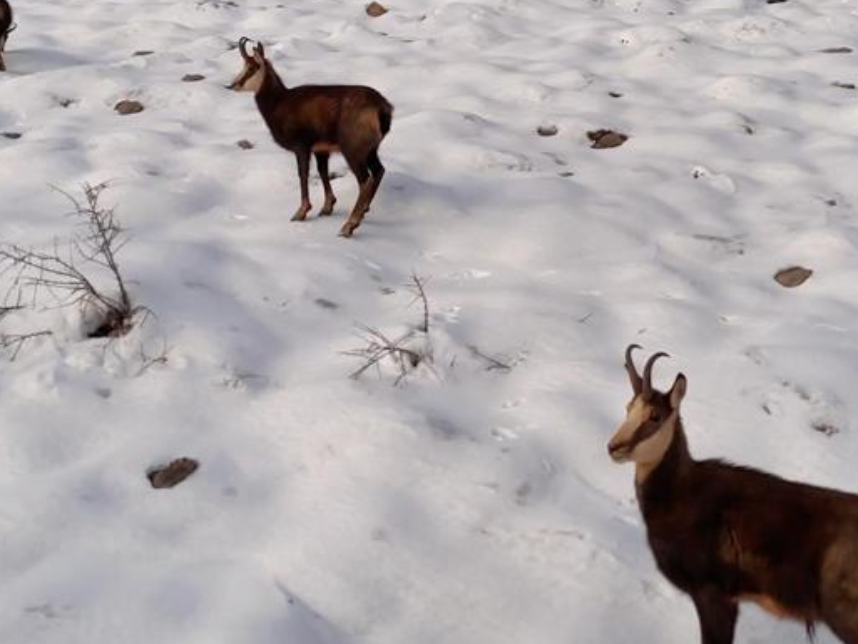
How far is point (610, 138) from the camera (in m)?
7.668
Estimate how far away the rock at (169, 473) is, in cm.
393.9
